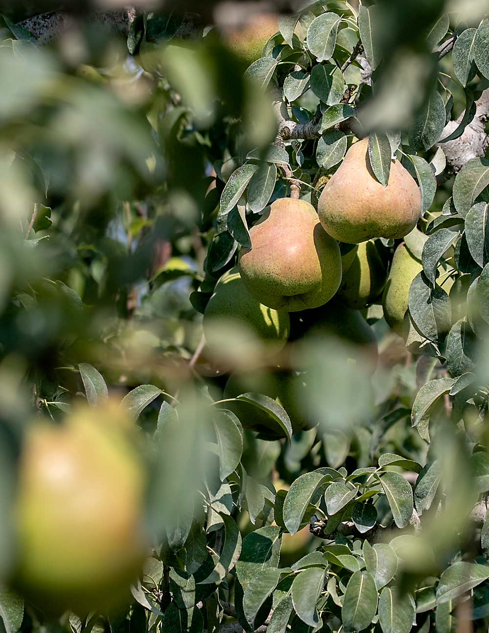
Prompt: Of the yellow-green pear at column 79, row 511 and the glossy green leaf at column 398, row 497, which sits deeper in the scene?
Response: The glossy green leaf.

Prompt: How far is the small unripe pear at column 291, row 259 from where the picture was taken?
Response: About 0.813 meters.

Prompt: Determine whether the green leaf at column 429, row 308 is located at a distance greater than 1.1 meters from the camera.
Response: No.

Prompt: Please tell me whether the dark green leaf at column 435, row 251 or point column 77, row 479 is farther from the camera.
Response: The dark green leaf at column 435, row 251.

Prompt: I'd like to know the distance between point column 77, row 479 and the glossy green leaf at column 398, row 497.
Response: About 0.340 meters.

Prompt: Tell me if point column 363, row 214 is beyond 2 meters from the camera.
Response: No.

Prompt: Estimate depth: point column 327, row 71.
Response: About 0.827 meters.

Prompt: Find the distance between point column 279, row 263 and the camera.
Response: About 0.812 meters.

